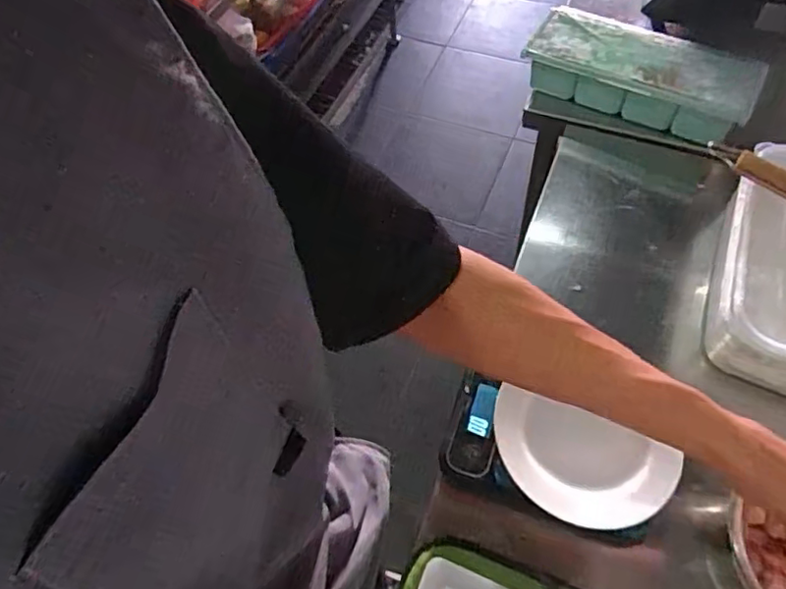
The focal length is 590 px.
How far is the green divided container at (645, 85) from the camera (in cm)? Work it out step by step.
Opposite edges: (524, 48), (752, 113)
Actual size ≈ 34.1 cm
Size in pixels = sqrt((752 - 524)^2 + (113 - 48)^2) = 237 px
Depth = focal length * actual size / size in pixels = 590 * 34.1 / 237 = 84.9 cm
